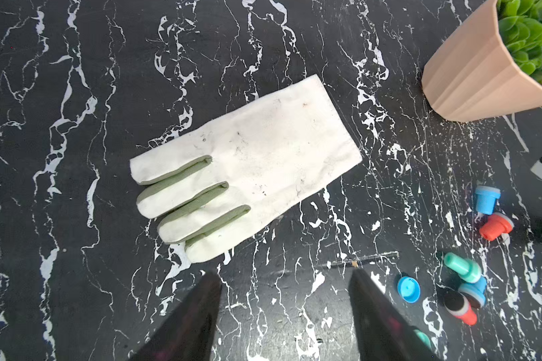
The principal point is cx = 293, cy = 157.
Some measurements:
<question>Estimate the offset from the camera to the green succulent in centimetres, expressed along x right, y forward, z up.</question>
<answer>(25.0, 23.1, 12.1)</answer>
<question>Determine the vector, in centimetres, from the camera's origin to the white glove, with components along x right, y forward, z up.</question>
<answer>(-2.3, 27.7, 0.2)</answer>
